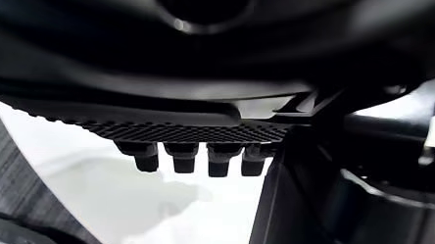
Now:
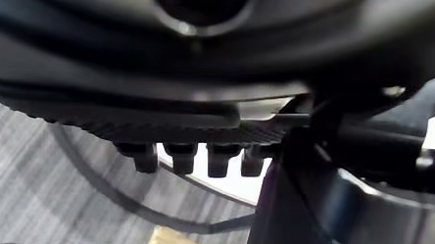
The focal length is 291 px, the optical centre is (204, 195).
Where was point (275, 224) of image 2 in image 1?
on the gripper
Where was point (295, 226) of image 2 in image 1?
on the gripper
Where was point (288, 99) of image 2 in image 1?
on the gripper
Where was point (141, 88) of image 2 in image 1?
on the gripper
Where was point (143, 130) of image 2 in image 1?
on the gripper
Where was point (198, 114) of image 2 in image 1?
on the gripper
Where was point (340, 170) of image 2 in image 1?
on the gripper
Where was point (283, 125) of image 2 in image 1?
on the gripper
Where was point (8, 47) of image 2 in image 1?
on the gripper
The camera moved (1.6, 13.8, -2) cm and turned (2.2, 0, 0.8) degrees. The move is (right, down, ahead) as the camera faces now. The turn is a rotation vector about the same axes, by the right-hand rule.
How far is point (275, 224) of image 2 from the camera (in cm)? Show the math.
In image 1: it moves with the camera, so can't triangulate
Estimated depth ≈ 6.2 cm
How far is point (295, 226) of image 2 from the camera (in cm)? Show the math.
In image 1: it moves with the camera, so can't triangulate
Estimated depth ≈ 5.7 cm
